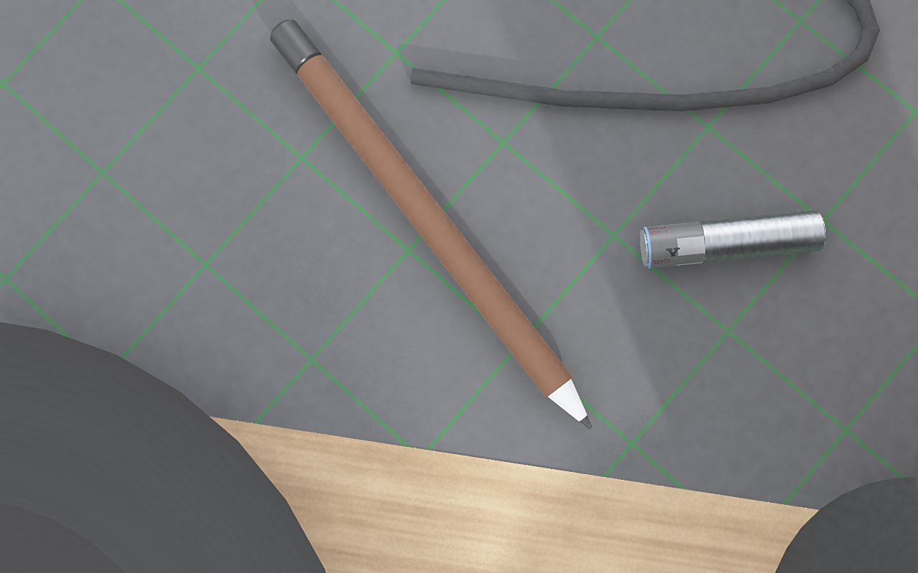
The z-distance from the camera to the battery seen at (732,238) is 9.5 in.
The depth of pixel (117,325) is 10.1 in.
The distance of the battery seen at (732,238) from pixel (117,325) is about 6.3 in.
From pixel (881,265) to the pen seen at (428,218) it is 4.6 in.
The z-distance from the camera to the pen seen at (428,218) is 9.7 in.
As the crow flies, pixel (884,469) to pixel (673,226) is 3.2 in.
